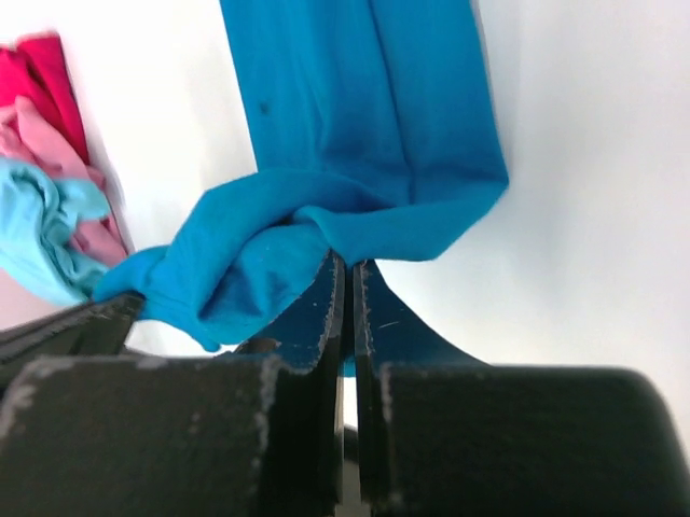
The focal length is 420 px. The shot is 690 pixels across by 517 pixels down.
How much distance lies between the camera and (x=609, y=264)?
7.96 inches

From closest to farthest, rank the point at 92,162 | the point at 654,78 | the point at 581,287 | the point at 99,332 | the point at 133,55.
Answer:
the point at 654,78 < the point at 581,287 < the point at 99,332 < the point at 133,55 < the point at 92,162

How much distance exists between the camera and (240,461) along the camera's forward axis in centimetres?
3.6

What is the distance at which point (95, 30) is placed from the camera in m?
0.417

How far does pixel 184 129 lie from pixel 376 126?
20.2 centimetres

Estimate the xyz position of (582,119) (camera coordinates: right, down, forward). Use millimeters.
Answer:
(108, -66, 194)

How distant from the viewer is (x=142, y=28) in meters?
0.370

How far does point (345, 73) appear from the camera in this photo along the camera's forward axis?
252 millimetres

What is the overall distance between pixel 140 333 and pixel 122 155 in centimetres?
23.0

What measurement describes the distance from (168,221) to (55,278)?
15.6cm

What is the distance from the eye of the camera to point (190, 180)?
0.382 meters

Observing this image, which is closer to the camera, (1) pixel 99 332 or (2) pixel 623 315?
(2) pixel 623 315

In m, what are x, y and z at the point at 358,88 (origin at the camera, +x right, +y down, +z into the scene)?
(0.005, -0.103, 0.252)

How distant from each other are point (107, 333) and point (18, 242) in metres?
0.289

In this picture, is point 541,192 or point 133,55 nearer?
point 541,192

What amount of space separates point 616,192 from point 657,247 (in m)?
0.031

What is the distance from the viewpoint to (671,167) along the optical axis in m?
0.179

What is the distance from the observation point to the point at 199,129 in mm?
357

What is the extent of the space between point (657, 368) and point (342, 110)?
21.8 cm

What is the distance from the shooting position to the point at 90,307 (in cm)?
25.3

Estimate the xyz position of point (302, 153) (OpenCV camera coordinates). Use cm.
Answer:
(-3.3, -7.4, 29.2)

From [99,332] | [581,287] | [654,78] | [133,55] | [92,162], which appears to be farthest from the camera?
[92,162]
